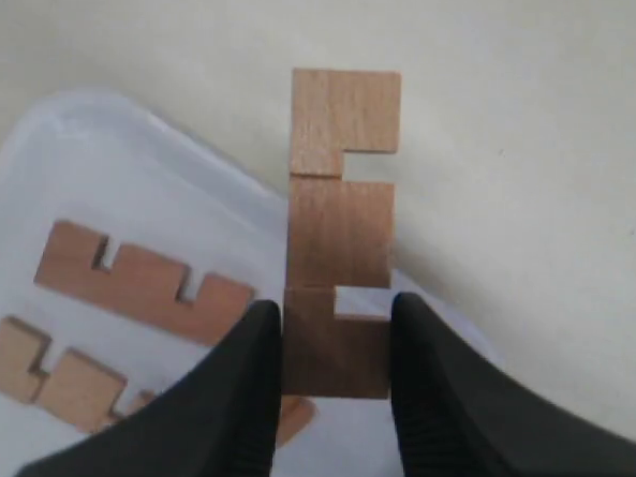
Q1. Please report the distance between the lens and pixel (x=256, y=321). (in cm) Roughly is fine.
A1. 10

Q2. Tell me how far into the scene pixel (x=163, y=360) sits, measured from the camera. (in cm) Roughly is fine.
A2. 20

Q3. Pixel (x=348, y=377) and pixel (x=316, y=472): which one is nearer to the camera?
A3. pixel (x=348, y=377)

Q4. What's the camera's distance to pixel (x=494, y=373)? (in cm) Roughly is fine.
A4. 8

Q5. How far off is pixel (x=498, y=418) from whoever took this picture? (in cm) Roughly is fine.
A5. 7

